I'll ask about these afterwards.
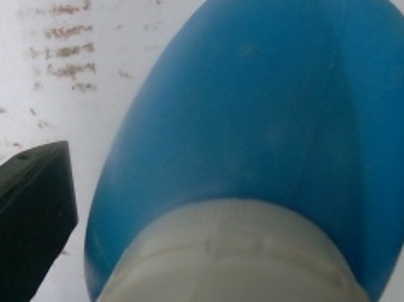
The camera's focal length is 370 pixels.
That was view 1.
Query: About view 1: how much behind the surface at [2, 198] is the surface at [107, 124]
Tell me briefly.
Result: By about 15.6cm.
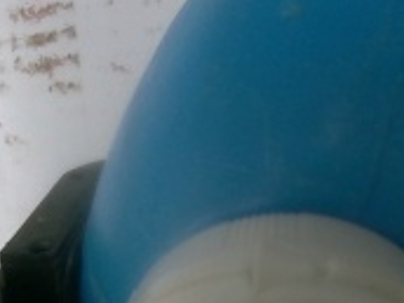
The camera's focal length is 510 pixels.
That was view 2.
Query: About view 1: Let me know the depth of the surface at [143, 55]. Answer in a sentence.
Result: It's roughly 21.3cm from the lens.
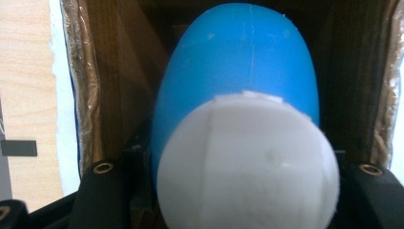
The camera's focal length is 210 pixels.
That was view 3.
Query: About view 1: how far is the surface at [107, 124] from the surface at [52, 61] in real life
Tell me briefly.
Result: Close to 4.9cm.
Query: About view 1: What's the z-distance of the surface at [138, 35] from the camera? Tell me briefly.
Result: Maybe 21.0cm.
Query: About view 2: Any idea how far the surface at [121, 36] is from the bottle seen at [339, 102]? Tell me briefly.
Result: About 15.9cm.
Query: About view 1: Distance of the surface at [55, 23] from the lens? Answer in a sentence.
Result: It's about 21.1cm away.
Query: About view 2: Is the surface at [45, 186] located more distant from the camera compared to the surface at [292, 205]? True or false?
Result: true
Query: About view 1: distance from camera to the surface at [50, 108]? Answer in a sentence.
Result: The surface at [50, 108] sits about 22.7cm away.
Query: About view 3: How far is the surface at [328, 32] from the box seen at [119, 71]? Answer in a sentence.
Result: That's roughly 9.5cm.
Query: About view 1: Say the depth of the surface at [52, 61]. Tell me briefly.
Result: Looks like 21.8cm.
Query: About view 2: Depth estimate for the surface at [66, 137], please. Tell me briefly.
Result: 23.1cm from the camera.
